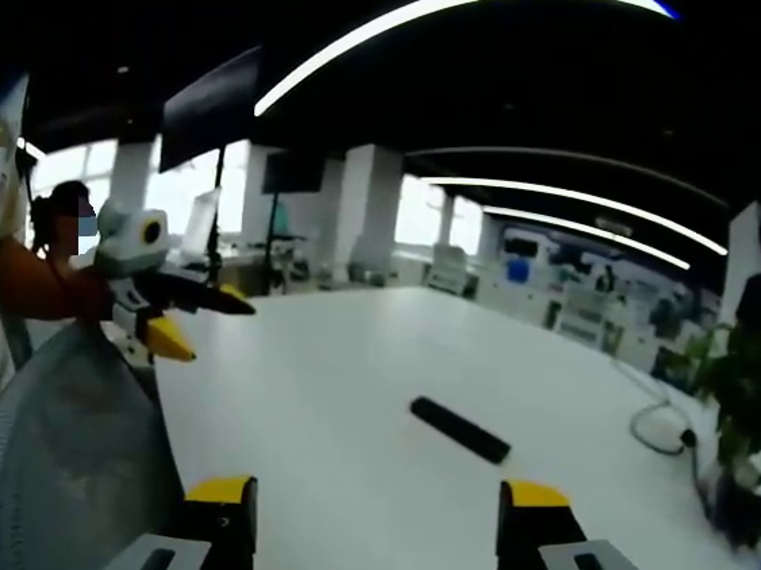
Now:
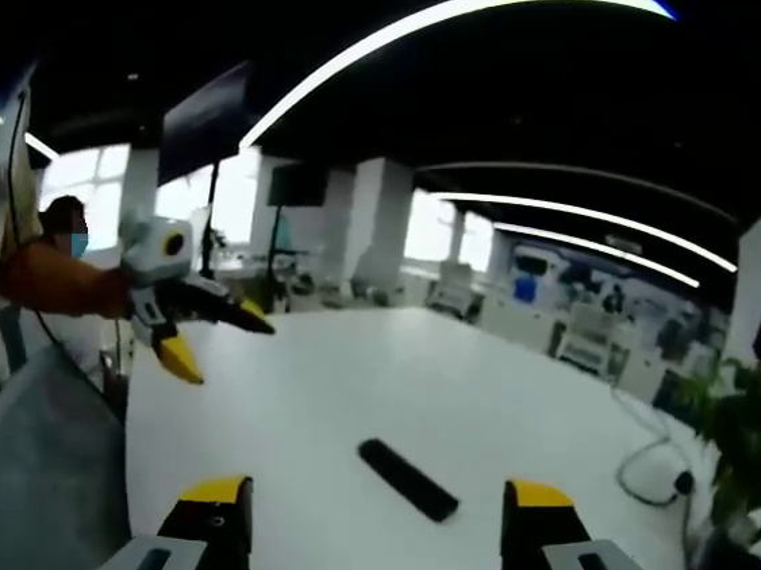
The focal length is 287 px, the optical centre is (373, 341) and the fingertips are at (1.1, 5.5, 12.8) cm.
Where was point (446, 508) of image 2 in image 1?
[499, 451]
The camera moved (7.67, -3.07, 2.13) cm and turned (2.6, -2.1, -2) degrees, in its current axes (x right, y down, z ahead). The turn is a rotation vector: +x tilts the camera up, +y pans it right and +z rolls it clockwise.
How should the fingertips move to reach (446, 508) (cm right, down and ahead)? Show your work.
Match in image 1: (499, 451)
Lens distortion: too large to triangulate
Estimated depth ≈ 27.3 cm
Right of the camera ≈ 8.1 cm
Down from the camera ≈ 18.6 cm
Offset = (right, down, depth) − fingertips = (8.1, 18.6, 27.3) − (1.1, 5.5, 12.8) = (7.0, 13.1, 14.5) cm
Is that point where the fingertips would close? no
